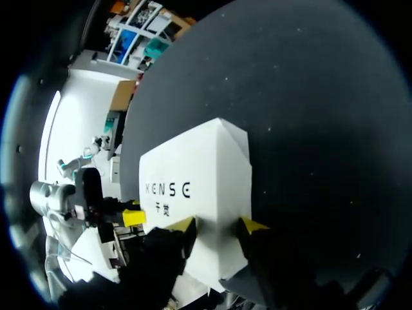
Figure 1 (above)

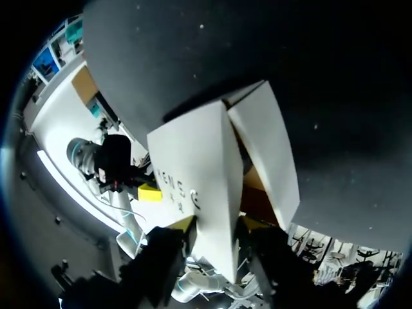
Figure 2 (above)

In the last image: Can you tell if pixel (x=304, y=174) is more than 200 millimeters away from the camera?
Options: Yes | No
No
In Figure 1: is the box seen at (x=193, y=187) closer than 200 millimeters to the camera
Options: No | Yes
Yes
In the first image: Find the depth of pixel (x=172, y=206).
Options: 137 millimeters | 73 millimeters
137 millimeters
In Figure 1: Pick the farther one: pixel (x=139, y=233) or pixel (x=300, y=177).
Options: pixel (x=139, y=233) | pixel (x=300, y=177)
pixel (x=139, y=233)
